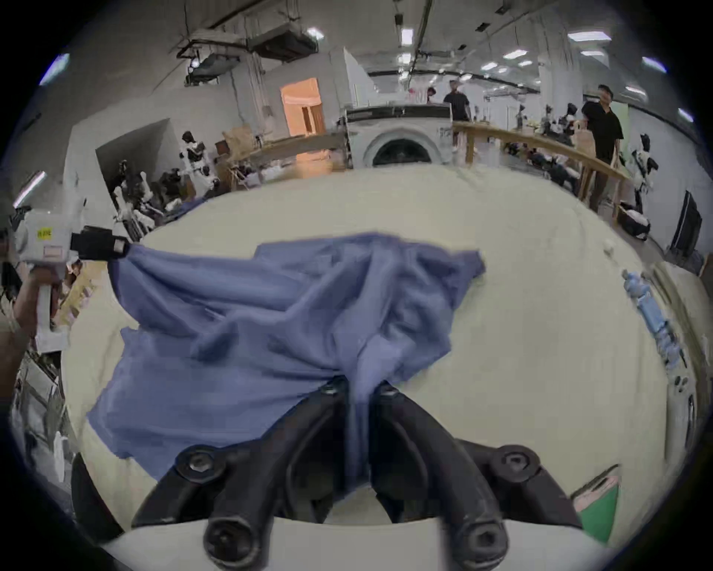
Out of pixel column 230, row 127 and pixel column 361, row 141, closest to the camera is pixel column 361, row 141.
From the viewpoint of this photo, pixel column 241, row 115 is 388 cm away.
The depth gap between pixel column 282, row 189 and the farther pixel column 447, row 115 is 12 cm.
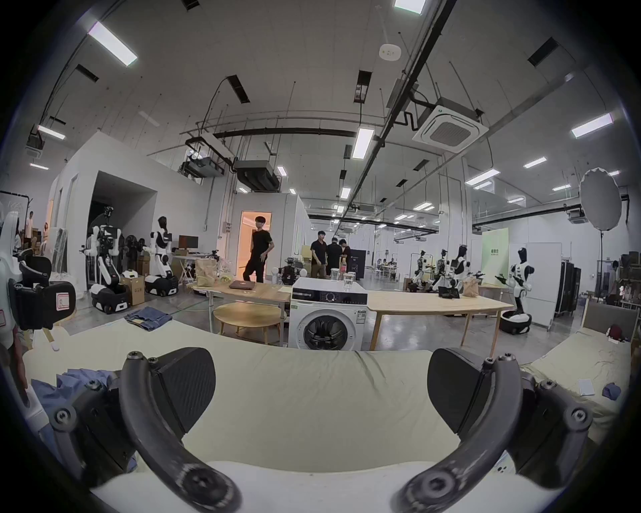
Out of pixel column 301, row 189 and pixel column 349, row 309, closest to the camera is pixel column 349, row 309.
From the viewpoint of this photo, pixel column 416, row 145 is 534 cm away.
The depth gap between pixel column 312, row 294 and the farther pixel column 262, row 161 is 336 cm.
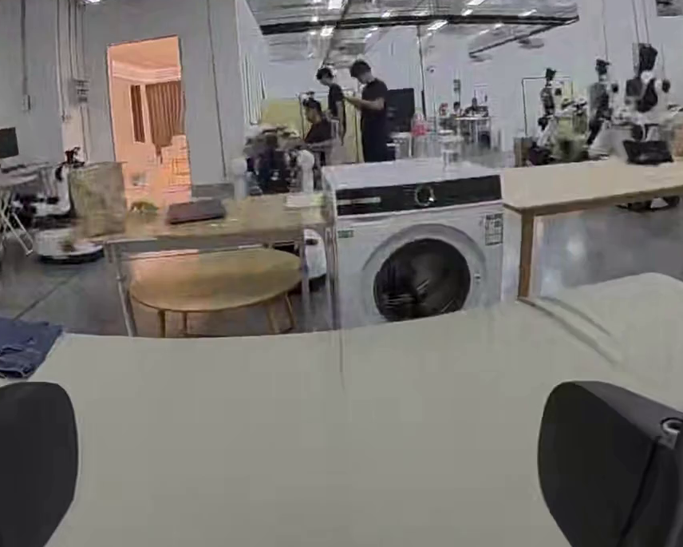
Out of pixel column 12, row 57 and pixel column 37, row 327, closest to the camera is pixel column 37, row 327.
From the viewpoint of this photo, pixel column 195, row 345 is 106 cm away.
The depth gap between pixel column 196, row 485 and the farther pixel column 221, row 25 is 481 cm.
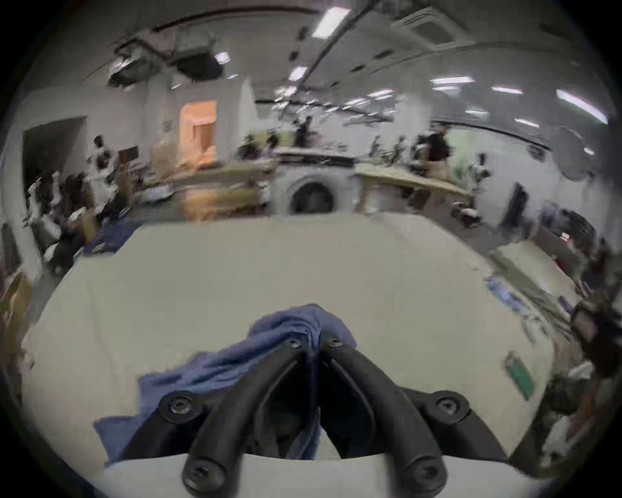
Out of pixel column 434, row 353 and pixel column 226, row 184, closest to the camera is pixel column 434, row 353.
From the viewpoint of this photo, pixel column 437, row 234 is 87 cm away.
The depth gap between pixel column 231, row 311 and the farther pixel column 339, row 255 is 24 cm.
